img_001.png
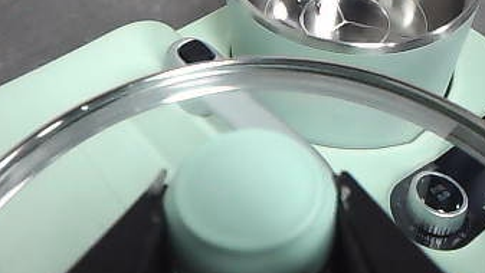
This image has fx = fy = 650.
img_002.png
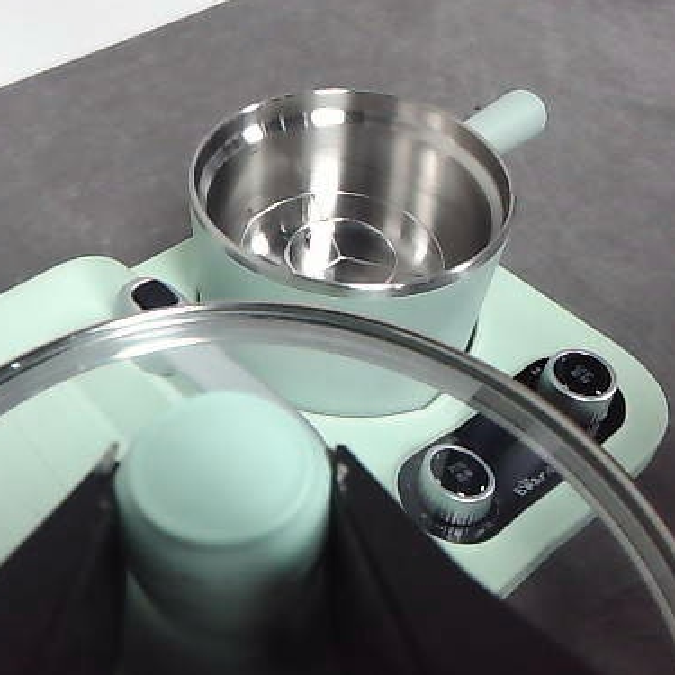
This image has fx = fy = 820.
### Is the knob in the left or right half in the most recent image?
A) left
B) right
B

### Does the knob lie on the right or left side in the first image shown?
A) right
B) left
A

